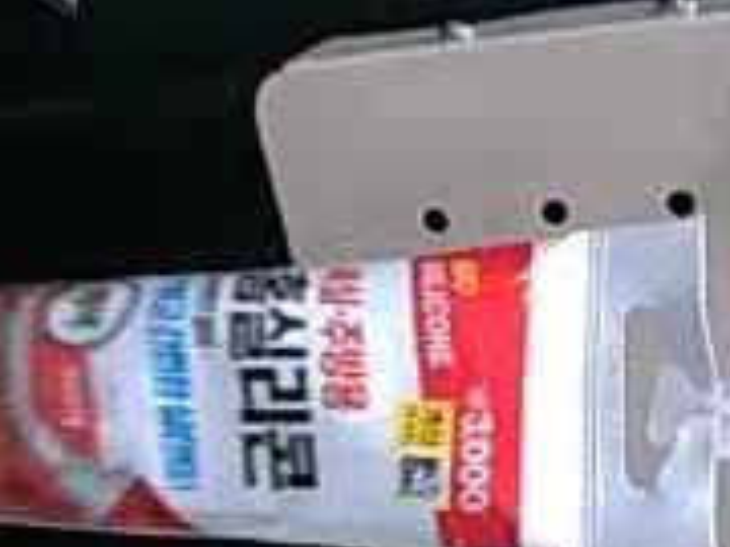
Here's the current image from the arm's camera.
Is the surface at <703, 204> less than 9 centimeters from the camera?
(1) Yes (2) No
2
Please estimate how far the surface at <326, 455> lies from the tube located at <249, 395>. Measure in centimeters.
1.5 centimeters
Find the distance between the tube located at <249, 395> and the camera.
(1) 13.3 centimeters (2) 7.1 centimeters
1
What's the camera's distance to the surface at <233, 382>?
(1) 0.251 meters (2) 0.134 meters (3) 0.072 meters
2
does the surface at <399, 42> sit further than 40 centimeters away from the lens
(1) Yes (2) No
2
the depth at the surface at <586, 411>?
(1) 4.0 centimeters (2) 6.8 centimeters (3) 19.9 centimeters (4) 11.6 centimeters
4
